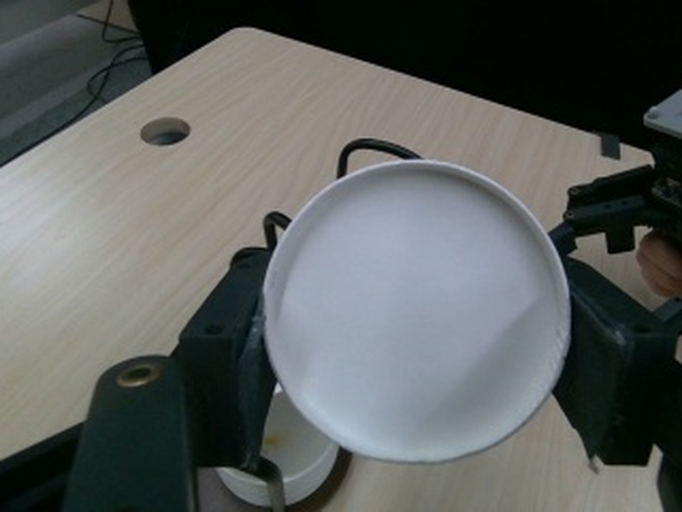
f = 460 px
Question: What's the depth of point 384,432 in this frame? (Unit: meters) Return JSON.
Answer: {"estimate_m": 0.082}

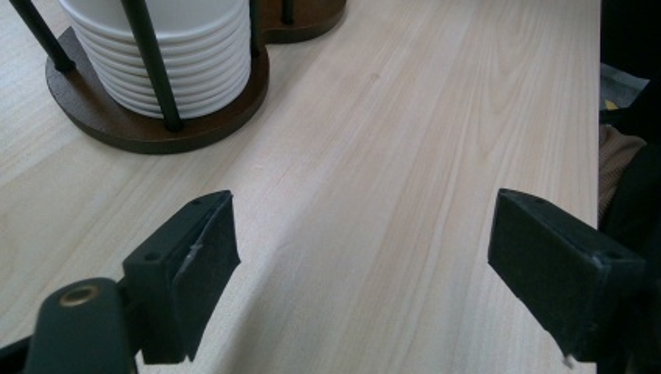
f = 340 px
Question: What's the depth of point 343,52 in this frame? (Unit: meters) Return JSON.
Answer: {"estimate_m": 0.221}

